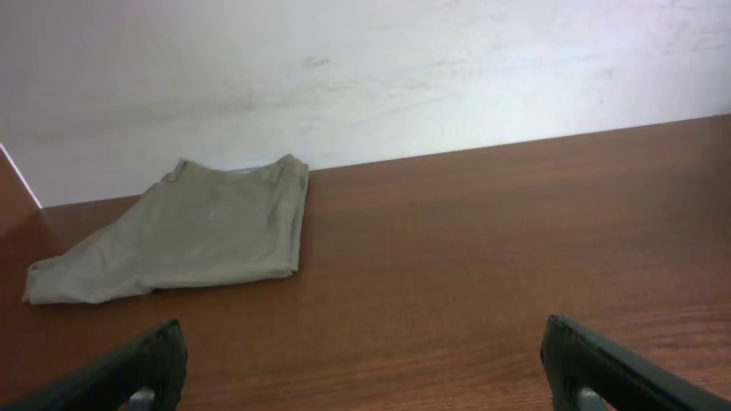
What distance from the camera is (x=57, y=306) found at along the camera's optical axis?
0.394 m

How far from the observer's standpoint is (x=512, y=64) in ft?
1.846

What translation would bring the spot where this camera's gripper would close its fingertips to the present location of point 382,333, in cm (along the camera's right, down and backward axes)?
(1.4, 7.3, -21.6)

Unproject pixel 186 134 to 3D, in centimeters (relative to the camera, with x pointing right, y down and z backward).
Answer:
(-28.8, -11.6, -59.0)

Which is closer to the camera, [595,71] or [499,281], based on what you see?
[499,281]

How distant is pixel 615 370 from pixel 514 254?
327 millimetres

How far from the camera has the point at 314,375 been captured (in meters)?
0.284

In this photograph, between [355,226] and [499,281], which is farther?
[355,226]

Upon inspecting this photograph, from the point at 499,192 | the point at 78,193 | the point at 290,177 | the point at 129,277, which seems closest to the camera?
the point at 129,277

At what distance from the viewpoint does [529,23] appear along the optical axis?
53.4 centimetres

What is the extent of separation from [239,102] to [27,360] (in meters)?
0.397

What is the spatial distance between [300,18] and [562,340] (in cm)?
53.7

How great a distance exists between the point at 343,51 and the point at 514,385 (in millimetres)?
470

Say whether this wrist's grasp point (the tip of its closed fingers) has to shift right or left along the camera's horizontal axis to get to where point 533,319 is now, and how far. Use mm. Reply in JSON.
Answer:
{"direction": "right", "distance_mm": 139}

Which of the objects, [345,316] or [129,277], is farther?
[129,277]

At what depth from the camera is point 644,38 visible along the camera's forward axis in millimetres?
554

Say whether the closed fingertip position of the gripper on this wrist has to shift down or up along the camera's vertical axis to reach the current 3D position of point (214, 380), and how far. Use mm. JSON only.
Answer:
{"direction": "down", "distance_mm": 104}

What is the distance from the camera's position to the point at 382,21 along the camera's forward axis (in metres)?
0.522

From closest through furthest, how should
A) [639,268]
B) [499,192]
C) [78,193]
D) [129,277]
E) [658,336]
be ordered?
[658,336]
[639,268]
[129,277]
[499,192]
[78,193]

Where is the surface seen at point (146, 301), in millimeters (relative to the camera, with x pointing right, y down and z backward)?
(-229, 99, -383)

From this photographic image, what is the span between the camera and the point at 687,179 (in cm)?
46.0

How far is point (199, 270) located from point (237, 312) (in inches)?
2.69

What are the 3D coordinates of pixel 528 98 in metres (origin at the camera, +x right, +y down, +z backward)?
(0.259, -0.173, -0.591)

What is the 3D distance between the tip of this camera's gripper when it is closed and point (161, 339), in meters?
0.047

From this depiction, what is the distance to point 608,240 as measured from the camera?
0.379 metres

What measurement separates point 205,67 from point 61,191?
1.145ft

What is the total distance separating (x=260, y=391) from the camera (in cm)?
27.7
